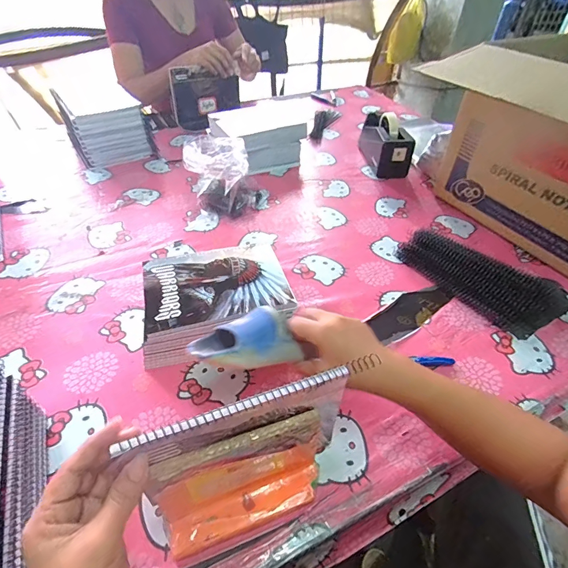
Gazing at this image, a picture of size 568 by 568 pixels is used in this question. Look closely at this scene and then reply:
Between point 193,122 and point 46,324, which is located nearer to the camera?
point 46,324

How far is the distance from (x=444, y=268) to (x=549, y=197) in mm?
216

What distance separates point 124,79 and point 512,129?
1.08m

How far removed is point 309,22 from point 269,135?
132.4 centimetres

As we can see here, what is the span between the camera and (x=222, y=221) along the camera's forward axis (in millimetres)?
763

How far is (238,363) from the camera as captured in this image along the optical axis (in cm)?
37.7

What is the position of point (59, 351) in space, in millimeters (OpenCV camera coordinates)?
(-314, 95, 524)

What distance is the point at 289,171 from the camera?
940 mm

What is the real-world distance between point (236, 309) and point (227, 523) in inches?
9.55

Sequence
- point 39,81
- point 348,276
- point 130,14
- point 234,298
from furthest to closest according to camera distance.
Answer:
1. point 39,81
2. point 130,14
3. point 348,276
4. point 234,298

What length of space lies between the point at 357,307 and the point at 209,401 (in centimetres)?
26.7

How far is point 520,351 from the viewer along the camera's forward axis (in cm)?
53.8

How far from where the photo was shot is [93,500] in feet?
0.94

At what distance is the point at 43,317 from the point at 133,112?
1.824 feet

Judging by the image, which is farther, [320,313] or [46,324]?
[46,324]

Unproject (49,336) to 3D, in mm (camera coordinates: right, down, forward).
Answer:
(-340, 76, 543)

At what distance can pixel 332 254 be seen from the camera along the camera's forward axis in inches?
27.36

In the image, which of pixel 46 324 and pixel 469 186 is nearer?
pixel 46 324

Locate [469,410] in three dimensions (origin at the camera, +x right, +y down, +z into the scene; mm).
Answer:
(176, 120, 355)

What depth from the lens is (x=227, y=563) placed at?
351 mm

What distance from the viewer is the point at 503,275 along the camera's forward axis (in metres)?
0.61

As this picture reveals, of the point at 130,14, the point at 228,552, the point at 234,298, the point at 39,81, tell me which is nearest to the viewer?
the point at 228,552

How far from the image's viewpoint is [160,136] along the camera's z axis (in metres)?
1.08
